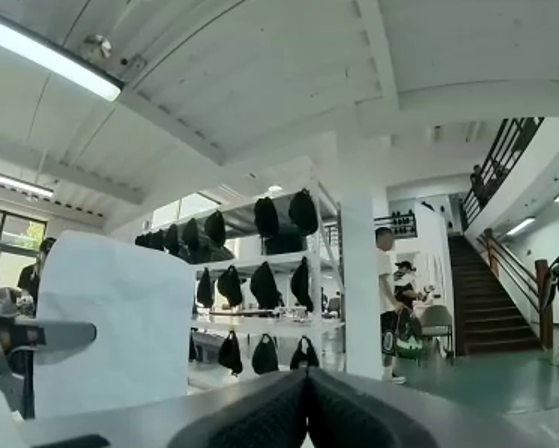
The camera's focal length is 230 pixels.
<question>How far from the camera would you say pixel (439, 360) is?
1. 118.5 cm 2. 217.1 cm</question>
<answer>2</answer>
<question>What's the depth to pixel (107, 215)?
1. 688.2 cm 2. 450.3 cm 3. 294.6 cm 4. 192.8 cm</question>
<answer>2</answer>
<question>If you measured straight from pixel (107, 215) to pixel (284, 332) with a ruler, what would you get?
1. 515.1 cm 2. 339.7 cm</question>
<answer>1</answer>
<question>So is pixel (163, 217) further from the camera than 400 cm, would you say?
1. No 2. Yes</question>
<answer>2</answer>
